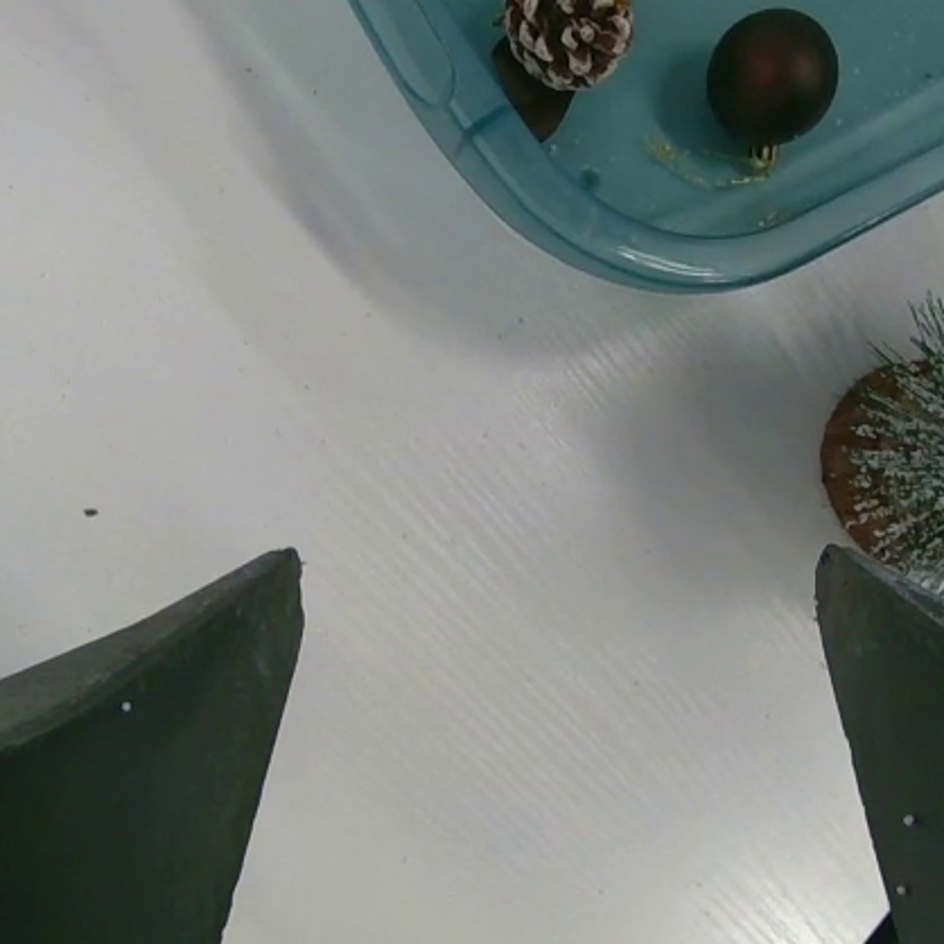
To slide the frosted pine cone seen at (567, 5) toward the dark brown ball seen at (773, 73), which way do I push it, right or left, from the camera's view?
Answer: right
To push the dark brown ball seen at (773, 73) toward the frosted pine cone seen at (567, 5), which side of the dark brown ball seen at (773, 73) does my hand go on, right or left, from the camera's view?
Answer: right
